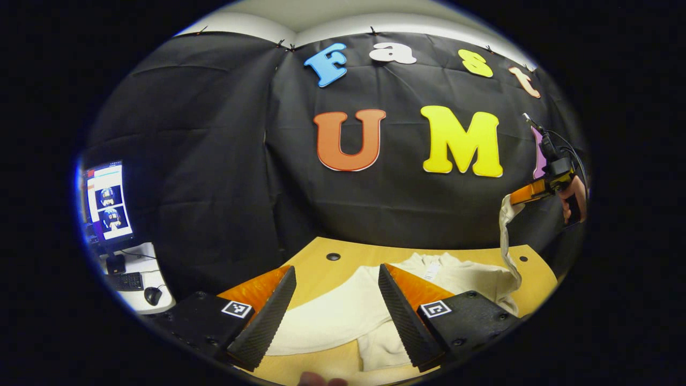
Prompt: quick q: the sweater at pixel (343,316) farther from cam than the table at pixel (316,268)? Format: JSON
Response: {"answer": false}

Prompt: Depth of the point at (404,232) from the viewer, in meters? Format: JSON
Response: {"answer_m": 0.626}

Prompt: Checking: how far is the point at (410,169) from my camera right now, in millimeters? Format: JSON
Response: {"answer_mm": 578}

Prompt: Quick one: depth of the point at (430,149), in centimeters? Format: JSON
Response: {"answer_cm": 53.5}

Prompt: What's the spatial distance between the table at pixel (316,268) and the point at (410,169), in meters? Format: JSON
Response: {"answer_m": 0.498}

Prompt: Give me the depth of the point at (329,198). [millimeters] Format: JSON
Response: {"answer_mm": 718}

